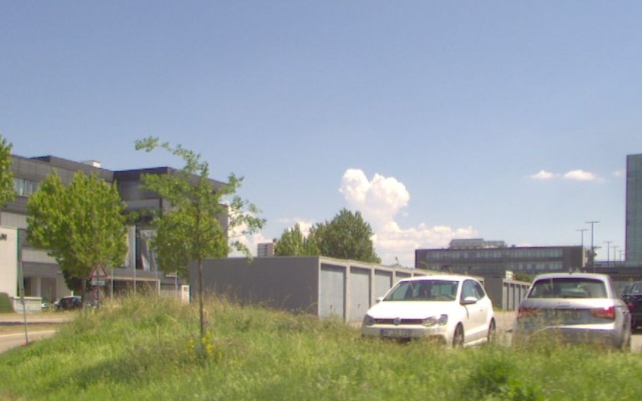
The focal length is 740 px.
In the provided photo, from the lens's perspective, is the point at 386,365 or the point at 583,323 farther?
the point at 583,323

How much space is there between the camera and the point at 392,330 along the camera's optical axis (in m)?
11.9

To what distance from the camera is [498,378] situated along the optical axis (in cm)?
822

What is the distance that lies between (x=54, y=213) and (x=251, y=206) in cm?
3344

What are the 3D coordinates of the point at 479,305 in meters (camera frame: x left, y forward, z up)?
(-2.91, 13.56, -1.86)

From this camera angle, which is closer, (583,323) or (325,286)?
(583,323)

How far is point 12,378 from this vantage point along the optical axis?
12946mm

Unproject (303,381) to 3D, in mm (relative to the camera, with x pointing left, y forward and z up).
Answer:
(240, 9821, -2342)

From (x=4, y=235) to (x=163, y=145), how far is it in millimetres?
52771

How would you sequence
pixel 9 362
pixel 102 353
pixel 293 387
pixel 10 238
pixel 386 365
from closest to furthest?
pixel 293 387 < pixel 386 365 < pixel 102 353 < pixel 9 362 < pixel 10 238

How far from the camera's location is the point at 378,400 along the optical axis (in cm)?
779

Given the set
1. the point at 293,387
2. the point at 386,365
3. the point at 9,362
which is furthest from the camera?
the point at 9,362

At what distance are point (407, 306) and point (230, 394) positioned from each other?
13.5 ft

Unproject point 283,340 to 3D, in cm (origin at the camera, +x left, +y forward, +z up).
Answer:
(65, 1273, -234)

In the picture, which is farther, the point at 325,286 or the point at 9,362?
the point at 325,286

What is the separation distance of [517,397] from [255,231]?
5.97m

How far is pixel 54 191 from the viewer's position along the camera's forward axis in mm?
43743

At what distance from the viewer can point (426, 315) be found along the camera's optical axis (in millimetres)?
11916

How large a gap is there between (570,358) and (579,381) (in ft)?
4.79

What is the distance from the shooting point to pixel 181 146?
41.9ft

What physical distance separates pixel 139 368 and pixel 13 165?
78.9ft

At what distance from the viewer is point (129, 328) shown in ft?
58.3

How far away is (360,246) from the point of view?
8018 centimetres
